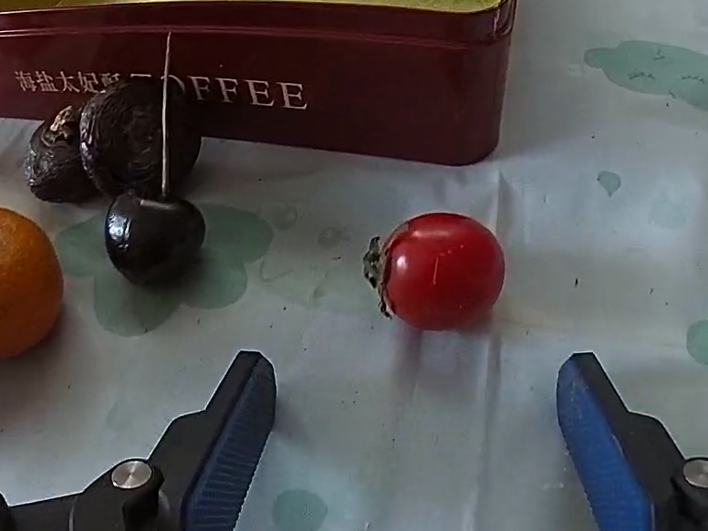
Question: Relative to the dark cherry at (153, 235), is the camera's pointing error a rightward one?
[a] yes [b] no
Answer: a

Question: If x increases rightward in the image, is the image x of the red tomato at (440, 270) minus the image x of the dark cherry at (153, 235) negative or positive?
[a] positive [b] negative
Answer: a

